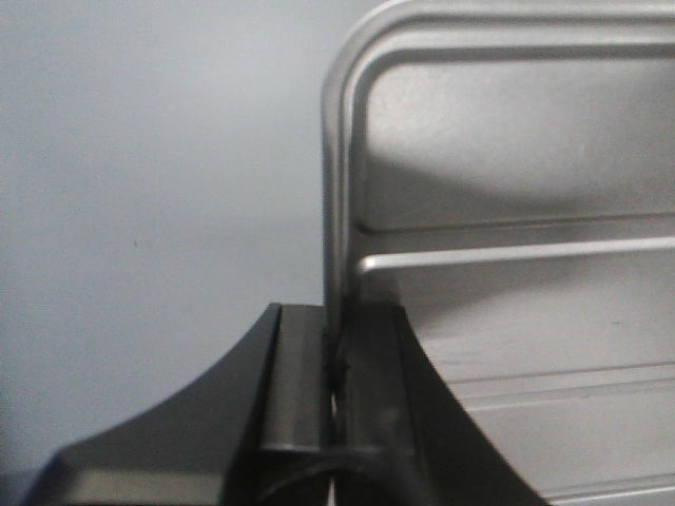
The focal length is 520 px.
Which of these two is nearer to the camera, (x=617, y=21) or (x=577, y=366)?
(x=617, y=21)

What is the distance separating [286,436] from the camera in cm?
7.7

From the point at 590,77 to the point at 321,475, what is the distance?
0.317 feet

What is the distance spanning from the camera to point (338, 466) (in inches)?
2.93

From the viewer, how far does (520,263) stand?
0.410 feet

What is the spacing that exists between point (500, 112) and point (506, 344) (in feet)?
0.20

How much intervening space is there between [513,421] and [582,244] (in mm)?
63

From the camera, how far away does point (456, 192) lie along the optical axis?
119 millimetres

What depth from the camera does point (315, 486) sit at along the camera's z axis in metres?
0.08

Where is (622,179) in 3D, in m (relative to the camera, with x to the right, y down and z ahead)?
(0.069, -0.011, 0.123)

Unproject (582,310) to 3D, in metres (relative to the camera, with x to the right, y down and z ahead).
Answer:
(0.066, 0.021, 0.136)

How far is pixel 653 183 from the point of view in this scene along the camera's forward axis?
12.5 cm

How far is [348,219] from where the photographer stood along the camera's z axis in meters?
0.11

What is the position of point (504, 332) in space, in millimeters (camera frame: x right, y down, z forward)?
(46, 27, 136)

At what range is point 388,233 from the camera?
0.12 metres

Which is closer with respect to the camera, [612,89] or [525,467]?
[612,89]

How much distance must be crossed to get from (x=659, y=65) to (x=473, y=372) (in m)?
0.09

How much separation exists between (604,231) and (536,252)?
0.070ft

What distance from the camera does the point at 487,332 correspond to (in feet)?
0.44

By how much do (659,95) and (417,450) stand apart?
0.324 ft
